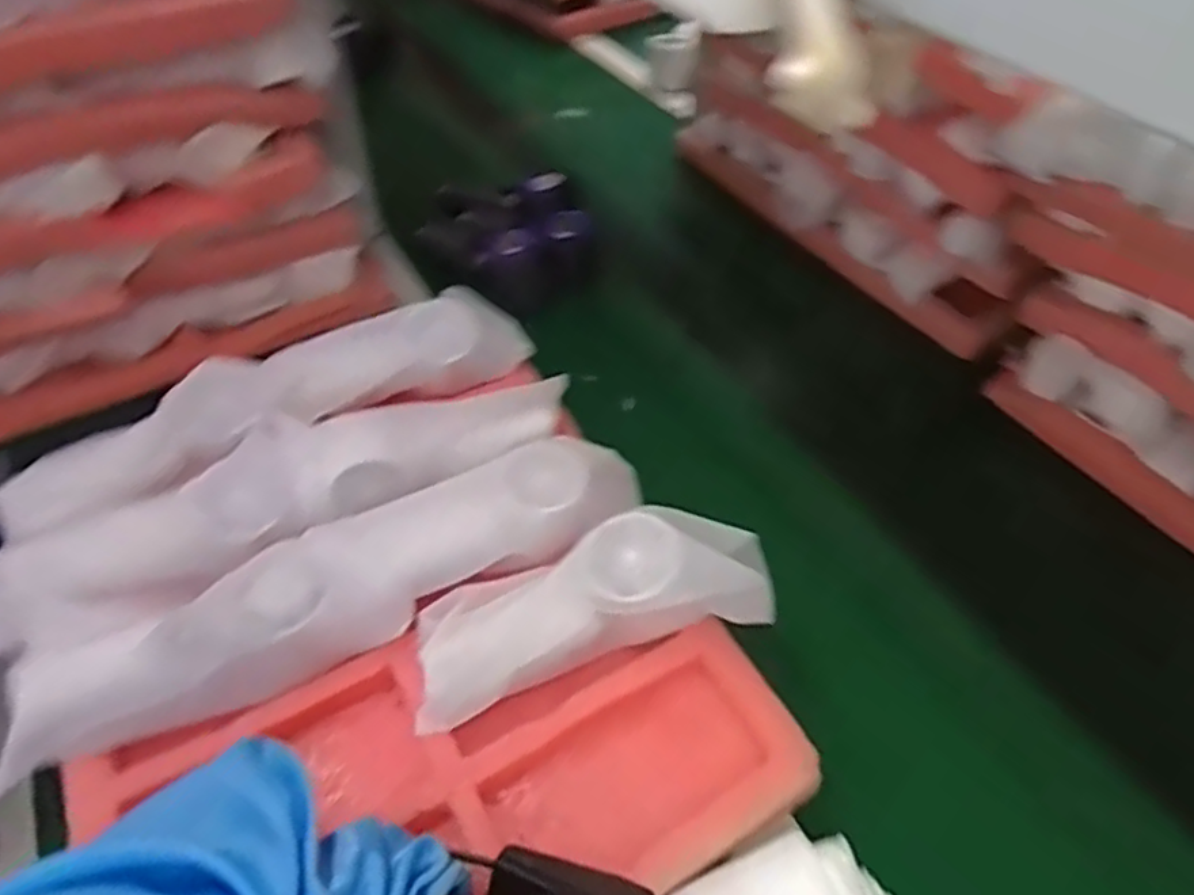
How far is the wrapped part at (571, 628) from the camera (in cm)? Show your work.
Endpoints: (420, 664), (762, 549)
Actual span ~ 20.3 cm
Apparent span = sqrt((762 - 420)**2 + (664 - 549)**2) = 361 px
Focal length ~ 830 px
Depth = focal length * actual span / apparent span = 830 * 20.3 / 361 = 46.7 cm
